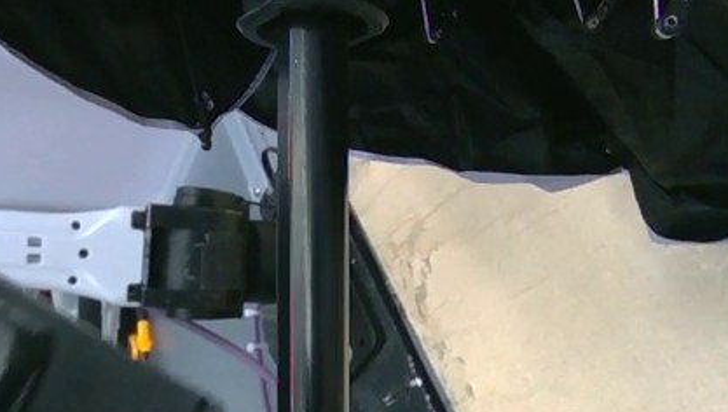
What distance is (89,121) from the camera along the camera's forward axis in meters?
0.763

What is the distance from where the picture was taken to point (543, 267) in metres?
0.414

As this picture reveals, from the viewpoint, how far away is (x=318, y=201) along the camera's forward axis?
0.098m

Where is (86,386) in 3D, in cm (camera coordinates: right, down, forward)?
(-5.2, 3.4, 13.7)

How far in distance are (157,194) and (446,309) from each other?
0.499 meters

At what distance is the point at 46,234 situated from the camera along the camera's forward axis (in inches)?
18.44

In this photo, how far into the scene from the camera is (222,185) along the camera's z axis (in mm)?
761

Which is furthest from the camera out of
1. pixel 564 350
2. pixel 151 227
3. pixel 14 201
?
pixel 14 201

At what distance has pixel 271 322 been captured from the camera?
25.22 inches

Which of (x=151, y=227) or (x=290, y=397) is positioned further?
(x=151, y=227)

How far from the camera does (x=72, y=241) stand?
47.1 centimetres

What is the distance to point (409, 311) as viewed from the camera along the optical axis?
0.503m

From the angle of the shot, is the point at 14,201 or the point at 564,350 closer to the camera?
the point at 564,350

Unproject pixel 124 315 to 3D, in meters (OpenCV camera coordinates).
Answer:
(-0.285, 0.130, 0.882)

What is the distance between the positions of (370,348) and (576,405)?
0.173 metres

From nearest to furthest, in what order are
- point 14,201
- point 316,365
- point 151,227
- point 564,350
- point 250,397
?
point 316,365
point 564,350
point 151,227
point 250,397
point 14,201

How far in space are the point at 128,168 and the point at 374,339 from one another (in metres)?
0.427

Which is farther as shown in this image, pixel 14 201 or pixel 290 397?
pixel 14 201

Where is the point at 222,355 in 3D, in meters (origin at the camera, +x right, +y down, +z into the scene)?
(-0.136, 0.143, 0.712)

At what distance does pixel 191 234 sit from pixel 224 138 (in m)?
0.293

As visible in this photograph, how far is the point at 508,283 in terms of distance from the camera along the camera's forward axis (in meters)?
0.433

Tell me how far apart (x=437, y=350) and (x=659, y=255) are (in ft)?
0.541

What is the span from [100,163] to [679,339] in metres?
0.637
